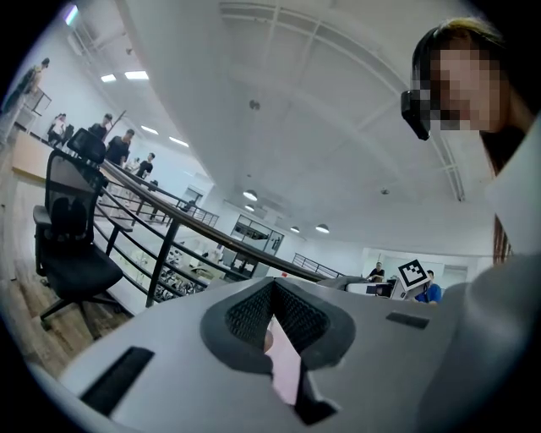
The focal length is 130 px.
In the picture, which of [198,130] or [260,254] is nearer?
[260,254]

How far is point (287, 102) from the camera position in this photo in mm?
2128

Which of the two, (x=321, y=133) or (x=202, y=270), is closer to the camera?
(x=321, y=133)

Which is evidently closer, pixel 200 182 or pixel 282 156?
pixel 282 156

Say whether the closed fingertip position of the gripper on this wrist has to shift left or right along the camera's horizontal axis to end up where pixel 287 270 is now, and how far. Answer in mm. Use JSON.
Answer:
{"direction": "right", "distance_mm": 110}

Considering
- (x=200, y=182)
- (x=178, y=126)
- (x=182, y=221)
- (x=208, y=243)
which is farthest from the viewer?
(x=208, y=243)

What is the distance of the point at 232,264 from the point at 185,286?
389.3 centimetres

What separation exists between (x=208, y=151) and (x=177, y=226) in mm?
3132

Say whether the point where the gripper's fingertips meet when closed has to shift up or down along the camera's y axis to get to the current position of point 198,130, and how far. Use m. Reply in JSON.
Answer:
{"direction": "up", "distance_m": 1.892}

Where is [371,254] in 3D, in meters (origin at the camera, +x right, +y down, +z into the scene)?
(3.940, 1.578, 4.239)

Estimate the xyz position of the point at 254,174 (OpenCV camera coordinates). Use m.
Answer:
(-0.717, -1.635, 5.071)

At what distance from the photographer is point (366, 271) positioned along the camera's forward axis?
13.340ft

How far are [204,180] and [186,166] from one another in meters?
1.088

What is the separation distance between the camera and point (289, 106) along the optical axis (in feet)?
7.182

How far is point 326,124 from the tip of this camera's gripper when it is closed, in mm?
3103

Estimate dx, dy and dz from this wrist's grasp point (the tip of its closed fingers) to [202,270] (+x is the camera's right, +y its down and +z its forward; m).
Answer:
(-4.009, 3.135, 6.355)

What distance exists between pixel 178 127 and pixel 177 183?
3.623m

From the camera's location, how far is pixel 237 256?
8.191 metres

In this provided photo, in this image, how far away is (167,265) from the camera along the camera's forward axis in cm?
77.2

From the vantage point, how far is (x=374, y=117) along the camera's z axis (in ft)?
5.245

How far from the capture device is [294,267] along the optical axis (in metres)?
0.951

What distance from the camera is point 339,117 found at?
198.3 cm

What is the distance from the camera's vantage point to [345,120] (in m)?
1.967

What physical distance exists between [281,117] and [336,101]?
1.255 m

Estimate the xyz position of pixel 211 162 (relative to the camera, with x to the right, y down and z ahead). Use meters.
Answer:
(-1.915, -1.639, 3.667)

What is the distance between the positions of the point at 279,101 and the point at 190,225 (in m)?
2.871

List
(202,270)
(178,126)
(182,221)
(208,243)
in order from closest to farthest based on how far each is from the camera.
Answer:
(182,221)
(178,126)
(202,270)
(208,243)
